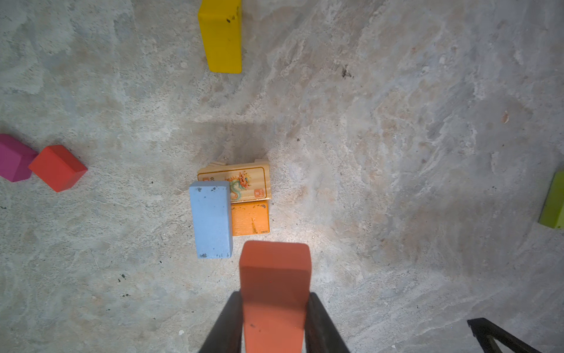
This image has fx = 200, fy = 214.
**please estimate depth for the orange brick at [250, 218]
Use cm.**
17.5 cm

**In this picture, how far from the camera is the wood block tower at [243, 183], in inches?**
6.6 in

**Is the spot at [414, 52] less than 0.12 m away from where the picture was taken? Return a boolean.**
false

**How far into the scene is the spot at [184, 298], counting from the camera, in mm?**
251 mm

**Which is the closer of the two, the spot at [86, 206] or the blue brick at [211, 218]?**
the blue brick at [211, 218]

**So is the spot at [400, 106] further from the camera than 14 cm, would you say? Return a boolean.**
true

